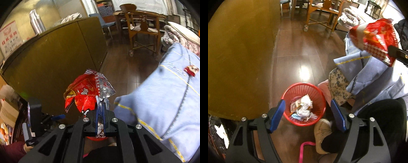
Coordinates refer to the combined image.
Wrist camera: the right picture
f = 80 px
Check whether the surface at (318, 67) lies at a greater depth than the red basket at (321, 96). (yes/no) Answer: yes
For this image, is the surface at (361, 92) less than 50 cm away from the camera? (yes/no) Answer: yes
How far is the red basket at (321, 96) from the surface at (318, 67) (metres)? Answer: Best guess: 0.365 m.
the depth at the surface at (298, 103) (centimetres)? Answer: It's 42.0 cm away.
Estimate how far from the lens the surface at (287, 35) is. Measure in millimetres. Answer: 869 mm from the camera.
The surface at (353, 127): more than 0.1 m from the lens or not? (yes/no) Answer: no
